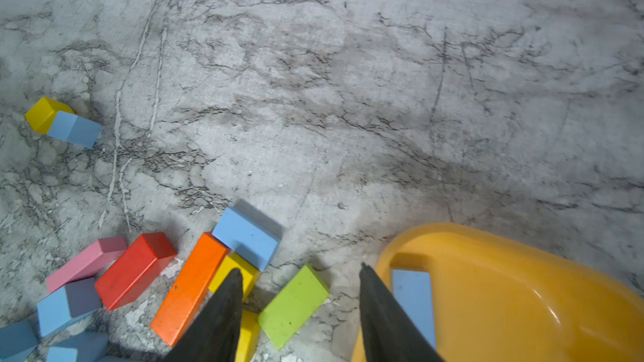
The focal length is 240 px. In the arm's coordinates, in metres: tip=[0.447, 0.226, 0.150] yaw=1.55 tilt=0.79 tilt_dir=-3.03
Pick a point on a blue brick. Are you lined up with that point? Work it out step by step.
Blue brick: pixel (73, 302)
Spot straight below the gripper: (322, 254)
Gap right in the image ≈ -0.232 m
Gap up in the image ≈ -0.043 m
Image right, in the arm's axes = (cos(yaw), sin(yaw)) = (cos(1.55), sin(1.55)) = (0.021, 1.000)
Image up, in the arm's axes = (-sin(yaw), cos(yaw)) = (-1.000, 0.021)
Move = gap right × image right + gap up × image up = -0.232 × (0.021, 1.000) + (-0.043) × (-1.000, 0.021) = (0.038, -0.233) m
Goal = tip + move = (0.447, 0.226) + (0.038, -0.233) = (0.485, -0.007) m
Distance to move = √(0.038² + (-0.233)²) = 0.236 m
Lined up (within 0.02 m)? 0.236 ≥ 0.02, so no
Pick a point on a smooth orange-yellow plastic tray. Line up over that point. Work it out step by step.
Smooth orange-yellow plastic tray: pixel (526, 309)
Spot straight below the gripper: (322, 254)
Gap right in the image ≈ 0.162 m
Gap up in the image ≈ -0.035 m
Image right, in the arm's axes = (cos(yaw), sin(yaw)) = (cos(1.55), sin(1.55)) = (0.021, 1.000)
Image up, in the arm's axes = (-sin(yaw), cos(yaw)) = (-1.000, 0.021)
Move = gap right × image right + gap up × image up = 0.162 × (0.021, 1.000) + (-0.035) × (-1.000, 0.021) = (0.038, 0.161) m
Goal = tip + move = (0.447, 0.226) + (0.038, 0.161) = (0.485, 0.387) m
Distance to move = √(0.038² + 0.161²) = 0.165 m
Lined up to begin with (within 0.02 m)? 0.165 ≥ 0.02, so no
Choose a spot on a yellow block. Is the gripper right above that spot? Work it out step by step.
Yellow block: pixel (39, 116)
Spot straight below the gripper: (322, 254)
Gap right in the image ≈ -0.330 m
Gap up in the image ≈ 0.136 m
Image right, in the arm's axes = (cos(yaw), sin(yaw)) = (cos(1.55), sin(1.55)) = (0.021, 1.000)
Image up, in the arm's axes = (-sin(yaw), cos(yaw)) = (-1.000, 0.021)
Move = gap right × image right + gap up × image up = -0.330 × (0.021, 1.000) + 0.136 × (-1.000, 0.021) = (-0.143, -0.327) m
Goal = tip + move = (0.447, 0.226) + (-0.143, -0.327) = (0.304, -0.101) m
Distance to move = √((-0.143)² + (-0.327)²) = 0.357 m
Lined up (within 0.02 m)? 0.357 ≥ 0.02, so no
